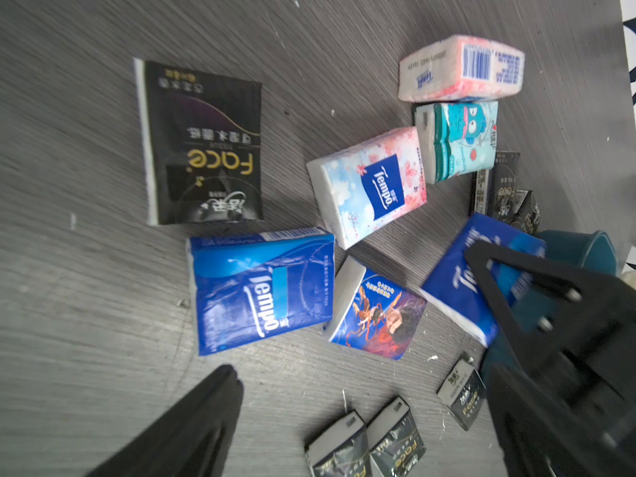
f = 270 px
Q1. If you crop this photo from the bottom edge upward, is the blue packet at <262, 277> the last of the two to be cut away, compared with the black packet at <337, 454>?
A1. yes

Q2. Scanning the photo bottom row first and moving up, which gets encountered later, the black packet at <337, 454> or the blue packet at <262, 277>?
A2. the blue packet

